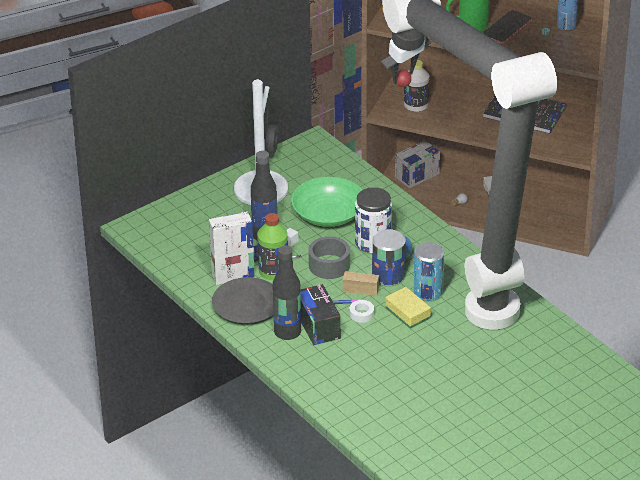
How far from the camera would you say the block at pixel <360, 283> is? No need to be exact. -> 5.0 m.
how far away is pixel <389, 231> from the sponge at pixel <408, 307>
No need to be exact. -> 0.2 m.
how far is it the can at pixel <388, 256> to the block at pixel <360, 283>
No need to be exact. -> 0.1 m.
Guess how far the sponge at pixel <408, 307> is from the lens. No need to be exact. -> 4.9 m.
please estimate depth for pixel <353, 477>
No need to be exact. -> 5.6 m.
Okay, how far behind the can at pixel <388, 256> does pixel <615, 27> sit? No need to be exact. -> 0.9 m.
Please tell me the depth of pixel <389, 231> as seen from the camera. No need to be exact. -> 5.0 m.
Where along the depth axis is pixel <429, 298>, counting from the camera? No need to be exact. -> 5.0 m.
